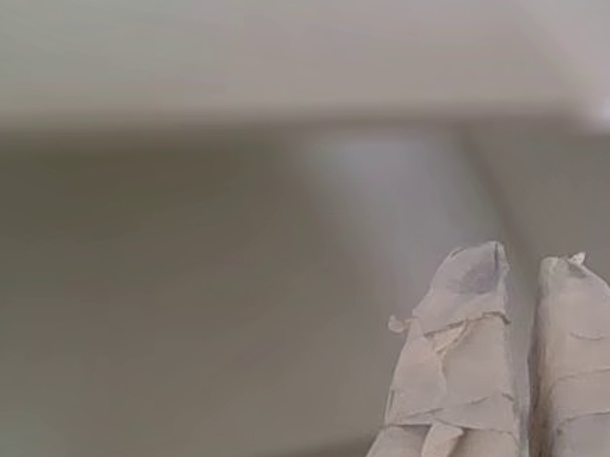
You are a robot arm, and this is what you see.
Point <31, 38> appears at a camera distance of 53.4 cm.
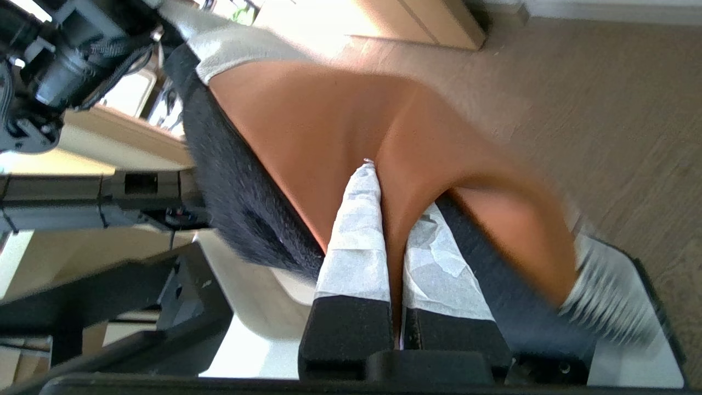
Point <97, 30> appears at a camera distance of 31.7 cm.
